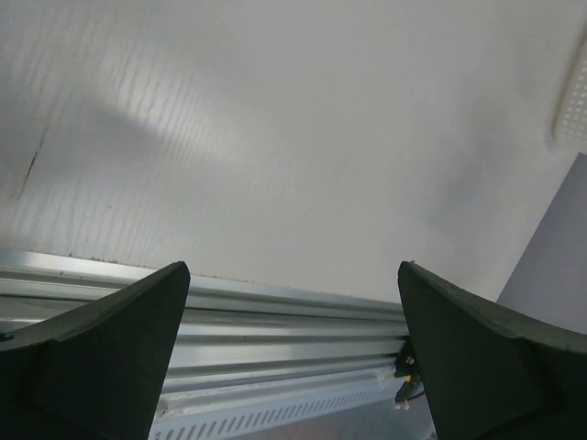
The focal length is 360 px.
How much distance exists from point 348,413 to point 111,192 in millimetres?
485

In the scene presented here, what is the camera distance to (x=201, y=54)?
0.20 meters

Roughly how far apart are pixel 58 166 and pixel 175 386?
20.1cm

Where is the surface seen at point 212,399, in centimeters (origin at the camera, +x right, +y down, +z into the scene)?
(-6.4, 15.7, 33.5)

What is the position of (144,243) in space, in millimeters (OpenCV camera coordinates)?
(-89, 8, 235)

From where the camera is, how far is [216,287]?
0.932 ft

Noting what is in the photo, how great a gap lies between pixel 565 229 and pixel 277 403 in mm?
752

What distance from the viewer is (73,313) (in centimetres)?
9.2

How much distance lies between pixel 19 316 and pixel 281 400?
28.4cm

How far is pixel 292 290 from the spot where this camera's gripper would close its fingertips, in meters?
0.19

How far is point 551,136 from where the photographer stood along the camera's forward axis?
1.841 ft

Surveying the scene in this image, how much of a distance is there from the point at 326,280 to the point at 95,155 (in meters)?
0.24

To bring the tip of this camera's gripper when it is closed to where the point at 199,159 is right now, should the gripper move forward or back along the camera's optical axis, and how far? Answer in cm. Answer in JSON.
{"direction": "forward", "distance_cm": 8.2}

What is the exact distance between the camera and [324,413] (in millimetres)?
485

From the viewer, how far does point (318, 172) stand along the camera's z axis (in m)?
0.29

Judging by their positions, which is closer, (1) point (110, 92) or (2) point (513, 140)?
(1) point (110, 92)

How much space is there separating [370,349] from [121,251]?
365 mm

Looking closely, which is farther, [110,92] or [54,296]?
[54,296]

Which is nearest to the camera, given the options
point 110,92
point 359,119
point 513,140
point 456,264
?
point 110,92

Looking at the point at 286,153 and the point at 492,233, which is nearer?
the point at 286,153

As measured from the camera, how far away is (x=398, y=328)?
0.51 metres

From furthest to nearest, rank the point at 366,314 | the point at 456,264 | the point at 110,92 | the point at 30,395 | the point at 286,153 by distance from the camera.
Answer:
the point at 456,264
the point at 366,314
the point at 286,153
the point at 110,92
the point at 30,395

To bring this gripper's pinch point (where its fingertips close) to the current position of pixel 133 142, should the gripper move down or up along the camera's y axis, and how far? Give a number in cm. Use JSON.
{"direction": "up", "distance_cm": 6.7}

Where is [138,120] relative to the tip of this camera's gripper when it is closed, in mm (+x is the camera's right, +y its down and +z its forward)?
(-78, -79, 52)

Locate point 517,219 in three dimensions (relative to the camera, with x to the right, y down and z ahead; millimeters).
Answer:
(425, -20, 626)

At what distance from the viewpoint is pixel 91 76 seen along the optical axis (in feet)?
0.59

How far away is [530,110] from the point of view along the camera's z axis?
473 millimetres
